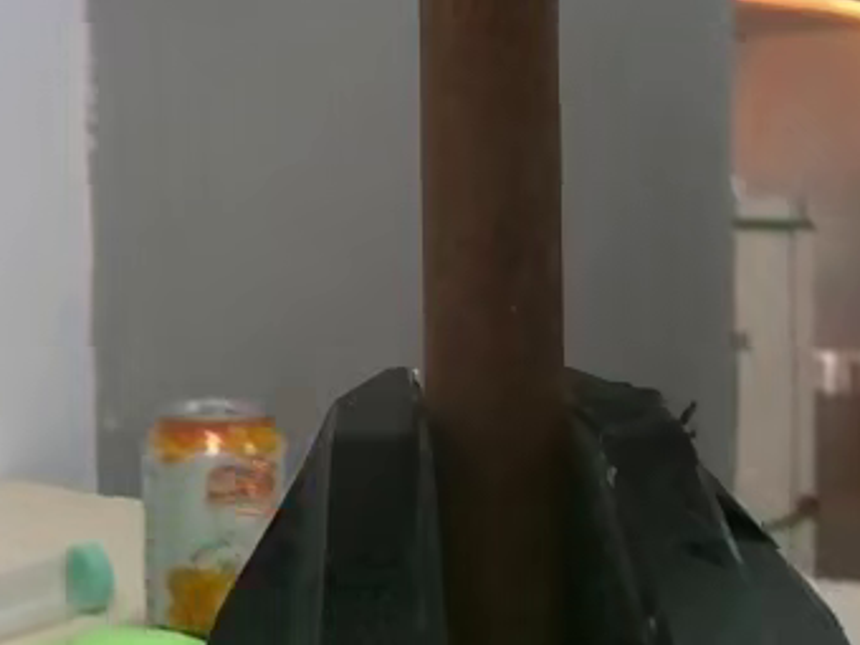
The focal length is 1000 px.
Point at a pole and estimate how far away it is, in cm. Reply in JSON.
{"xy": [489, 8], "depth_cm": 8.3}
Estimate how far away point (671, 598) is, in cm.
6.3
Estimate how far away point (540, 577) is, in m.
0.08
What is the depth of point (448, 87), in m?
0.08
